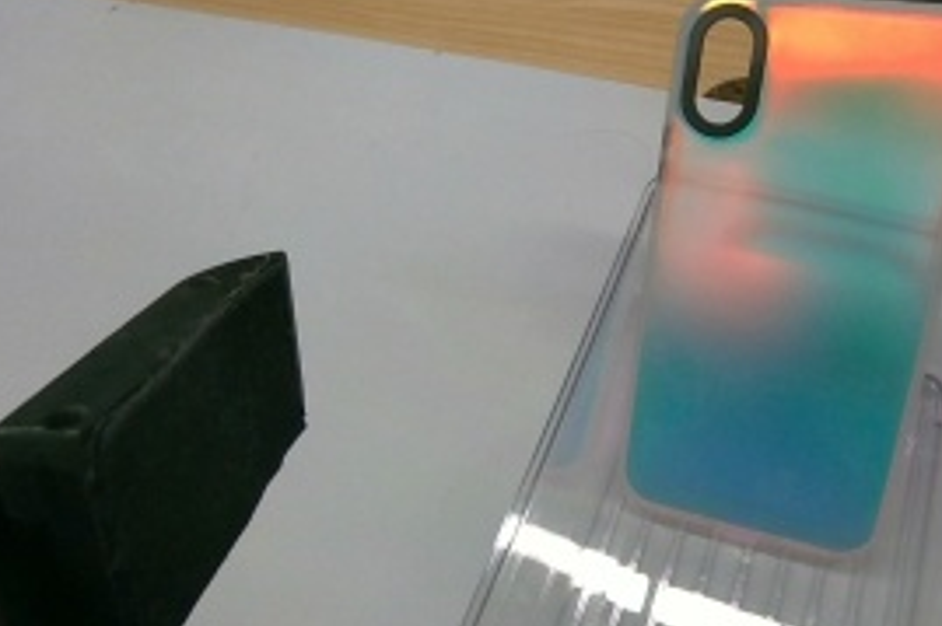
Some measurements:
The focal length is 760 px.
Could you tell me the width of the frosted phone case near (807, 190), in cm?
Around 7.0 centimetres.
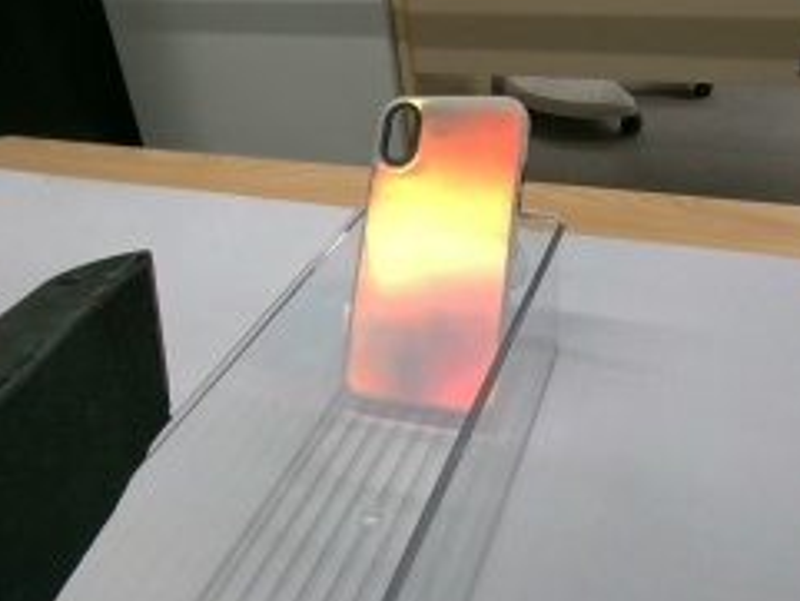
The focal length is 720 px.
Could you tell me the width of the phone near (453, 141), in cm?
Around 7.1 centimetres.
